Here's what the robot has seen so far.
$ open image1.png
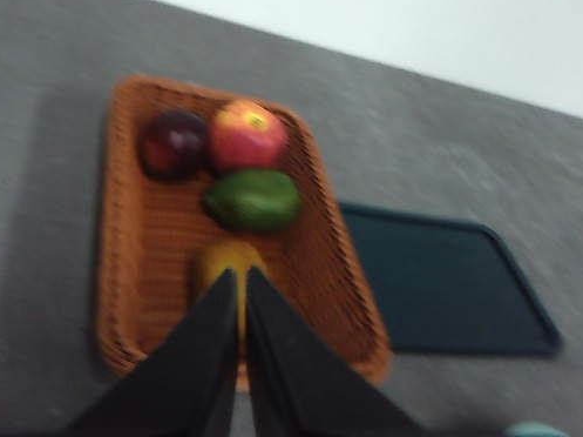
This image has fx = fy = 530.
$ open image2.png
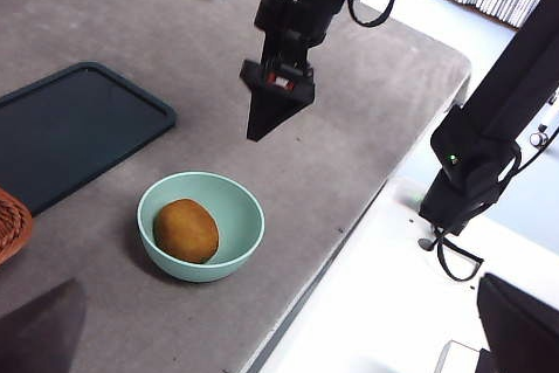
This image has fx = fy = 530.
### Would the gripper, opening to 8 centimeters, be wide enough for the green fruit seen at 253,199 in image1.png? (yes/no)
Yes

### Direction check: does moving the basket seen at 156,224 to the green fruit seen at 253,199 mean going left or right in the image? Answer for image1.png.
Right

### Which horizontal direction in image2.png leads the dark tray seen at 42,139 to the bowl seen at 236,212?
Right

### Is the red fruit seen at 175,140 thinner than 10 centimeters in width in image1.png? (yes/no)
Yes

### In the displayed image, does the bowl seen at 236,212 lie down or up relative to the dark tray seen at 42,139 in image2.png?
Down

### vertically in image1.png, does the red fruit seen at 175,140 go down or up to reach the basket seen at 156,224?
Down

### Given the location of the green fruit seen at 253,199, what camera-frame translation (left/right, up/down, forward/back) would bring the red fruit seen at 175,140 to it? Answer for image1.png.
6.5 centimeters to the right, 4.8 centimeters down, 1.0 centimeters back

